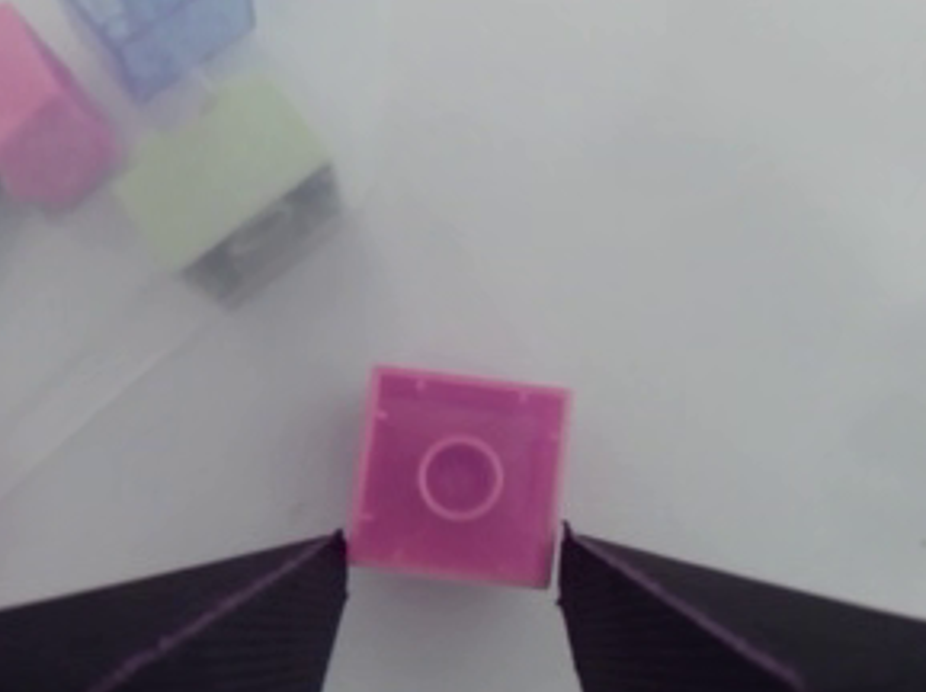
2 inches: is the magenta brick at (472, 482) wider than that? No
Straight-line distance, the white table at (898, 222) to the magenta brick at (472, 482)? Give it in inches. ~4.5 inches
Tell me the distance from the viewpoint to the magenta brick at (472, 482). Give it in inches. ~4.4 inches
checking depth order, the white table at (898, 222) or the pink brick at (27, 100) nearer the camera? The pink brick
